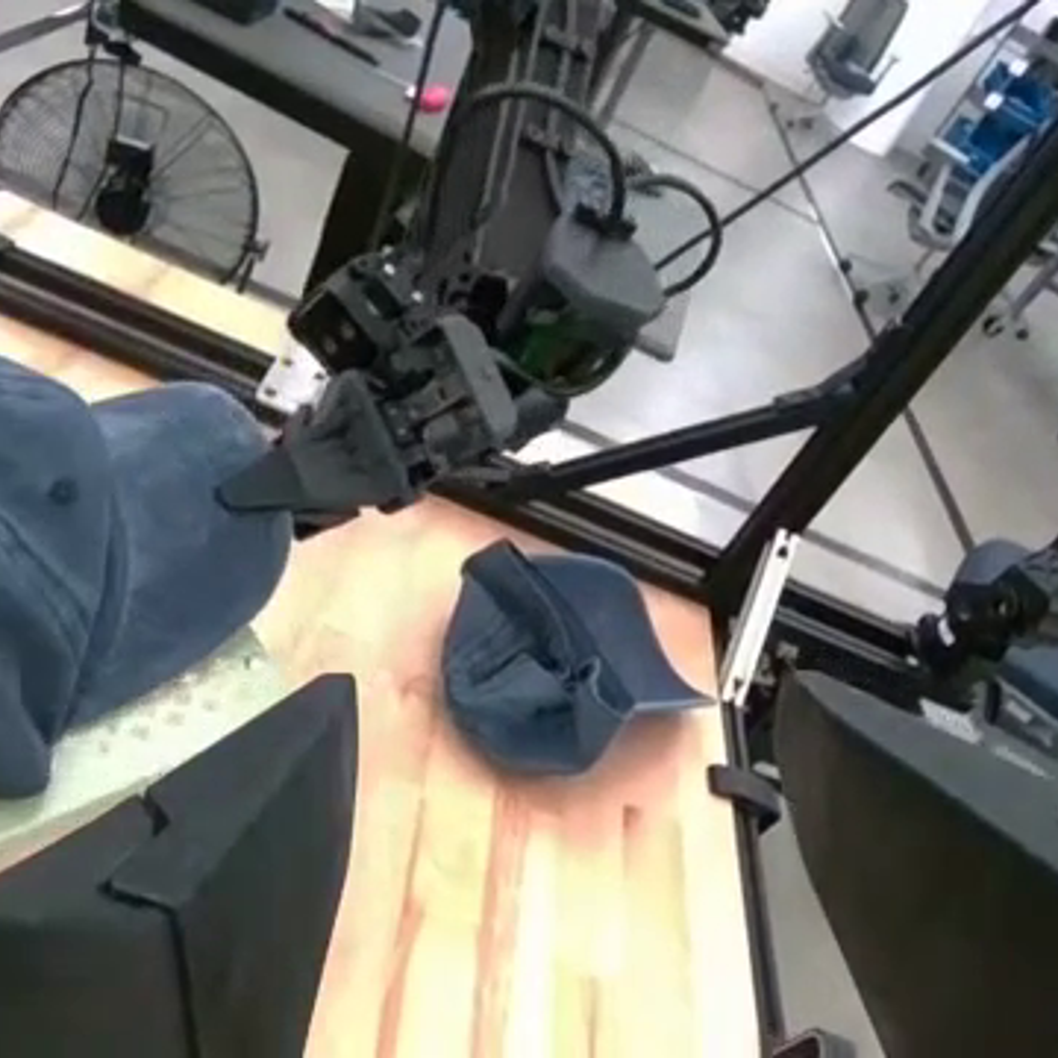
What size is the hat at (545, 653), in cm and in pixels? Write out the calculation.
Actual size ≈ 16.8 cm
Edge pixels: (482, 553), (604, 747)
Size in pixels = √((604 - 482)² + (747 - 553)²) = 229 px
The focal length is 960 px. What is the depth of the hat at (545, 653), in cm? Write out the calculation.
Depth = focal length × actual size / size in pixels = 960 × 16.8 / 229 = 70.4 cm
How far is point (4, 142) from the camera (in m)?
1.99
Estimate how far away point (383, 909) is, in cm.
53.2
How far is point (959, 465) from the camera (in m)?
4.02
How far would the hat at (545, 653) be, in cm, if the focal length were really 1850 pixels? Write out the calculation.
Depth = focal length × actual size / size in pixels = 1850 × 16.8 / 229 = 135.7 cm
